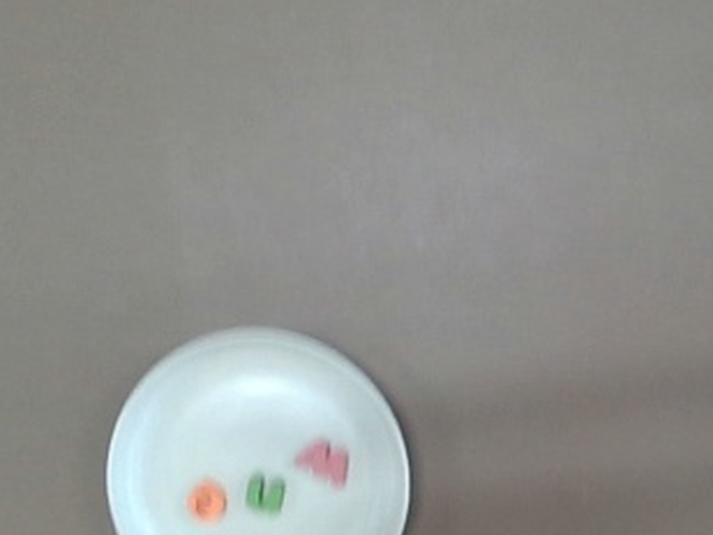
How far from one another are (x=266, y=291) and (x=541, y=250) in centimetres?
18.2

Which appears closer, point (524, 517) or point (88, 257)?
point (524, 517)

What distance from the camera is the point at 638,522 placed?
56.2cm

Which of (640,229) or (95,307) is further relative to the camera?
(95,307)

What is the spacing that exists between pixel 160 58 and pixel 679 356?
38.8 centimetres

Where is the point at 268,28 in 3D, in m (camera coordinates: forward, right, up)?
(0.599, -0.055, 0.151)

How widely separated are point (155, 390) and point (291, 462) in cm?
10.0

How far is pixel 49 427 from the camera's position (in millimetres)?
618

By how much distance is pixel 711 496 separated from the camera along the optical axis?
1.825 ft

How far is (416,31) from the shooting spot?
587 mm

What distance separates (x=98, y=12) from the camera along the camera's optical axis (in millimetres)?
614

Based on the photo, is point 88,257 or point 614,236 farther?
point 88,257

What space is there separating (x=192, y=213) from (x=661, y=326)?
1.032ft

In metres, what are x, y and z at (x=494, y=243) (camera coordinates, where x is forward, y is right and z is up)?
(0.579, 0.090, 0.015)

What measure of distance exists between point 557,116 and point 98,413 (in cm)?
36.3

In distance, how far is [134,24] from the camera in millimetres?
611

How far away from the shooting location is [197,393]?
1.954 ft

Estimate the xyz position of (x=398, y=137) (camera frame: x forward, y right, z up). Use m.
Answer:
(0.588, 0.028, 0.082)

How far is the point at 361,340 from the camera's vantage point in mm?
589

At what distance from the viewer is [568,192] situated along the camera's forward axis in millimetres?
573

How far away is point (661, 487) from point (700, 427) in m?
0.047
